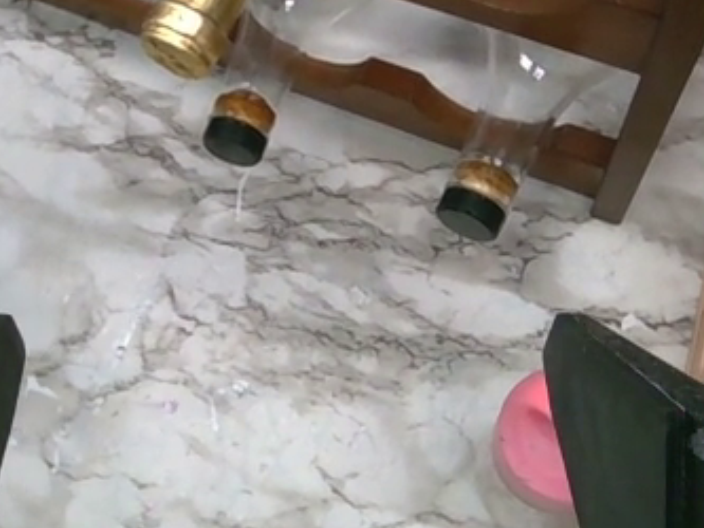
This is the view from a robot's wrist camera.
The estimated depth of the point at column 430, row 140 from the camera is 45.2 centimeters.
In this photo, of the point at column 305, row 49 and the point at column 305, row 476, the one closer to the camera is the point at column 305, row 476.
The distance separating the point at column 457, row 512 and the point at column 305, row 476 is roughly 6.7 centimeters.
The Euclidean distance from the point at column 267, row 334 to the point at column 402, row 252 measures 7.5 centimeters.
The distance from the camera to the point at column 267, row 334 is 43.1 centimeters.
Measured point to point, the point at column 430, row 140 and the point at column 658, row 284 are 12.6 centimeters apart.
